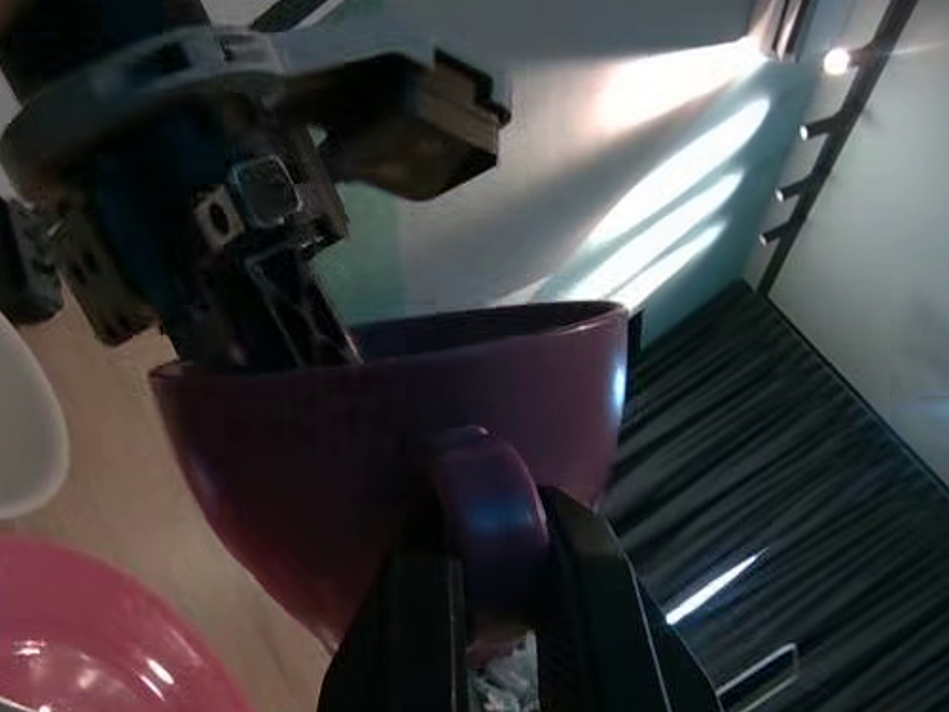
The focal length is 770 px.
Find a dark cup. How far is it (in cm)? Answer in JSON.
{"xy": [305, 462], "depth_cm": 11.2}
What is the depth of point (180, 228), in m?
0.137
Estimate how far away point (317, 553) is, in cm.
12.0
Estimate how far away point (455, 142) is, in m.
0.168
